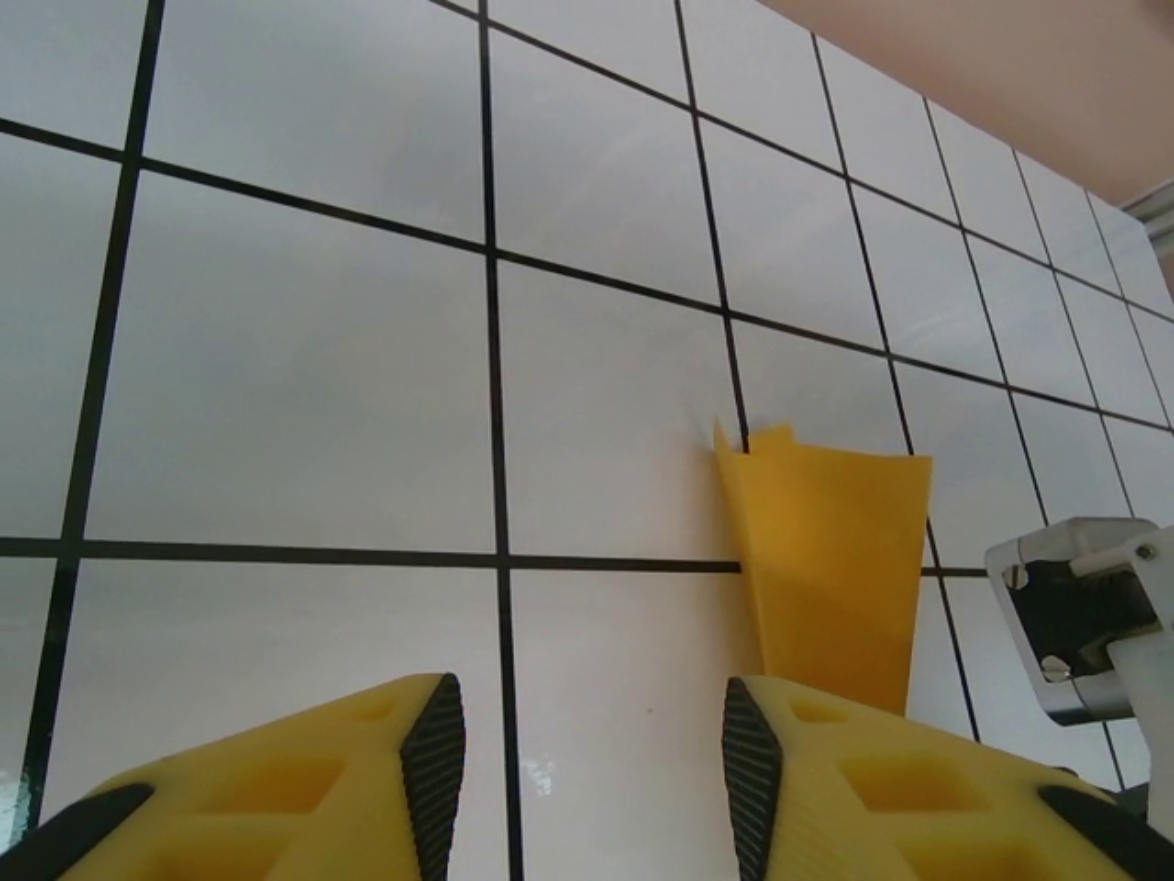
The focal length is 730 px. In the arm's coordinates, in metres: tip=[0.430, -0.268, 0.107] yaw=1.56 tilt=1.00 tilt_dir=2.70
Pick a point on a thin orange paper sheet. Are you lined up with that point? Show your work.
Thin orange paper sheet: at (830, 522)
Where the gripper would land if it went straight down: (368, 732)
Offset right in the picture: about 0.151 m
Offset up in the picture: about 0.072 m
Picture right, in the arm's axes = (cos(yaw), sin(yaw)) = (cos(1.56), sin(1.56)) = (0.011, 1.000)
Picture up, in the arm's axes = (-sin(yaw), cos(yaw)) = (-1.000, 0.011)
Move = offset right * picture right + offset up * picture up = 0.151 * (0.011, 1.000) + 0.072 * (-1.000, 0.011) = (-0.070, 0.152) m
Target = tip + move = (0.430, -0.268) + (-0.070, 0.152) = (0.360, -0.116) m
Length of the move = sqrt((-0.070)^2 + 0.152^2) = 0.167 m
Lined up (within 0.02 m)? 0.167 >= 0.02, so no
